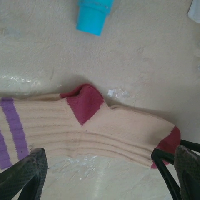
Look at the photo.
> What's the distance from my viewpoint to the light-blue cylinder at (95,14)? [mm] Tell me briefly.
143 millimeters or so.
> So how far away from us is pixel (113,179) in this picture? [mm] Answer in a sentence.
That's 261 millimeters.
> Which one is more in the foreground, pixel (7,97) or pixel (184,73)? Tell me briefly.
Closer: pixel (7,97)
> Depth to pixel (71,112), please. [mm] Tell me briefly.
Depth: 186 millimeters.
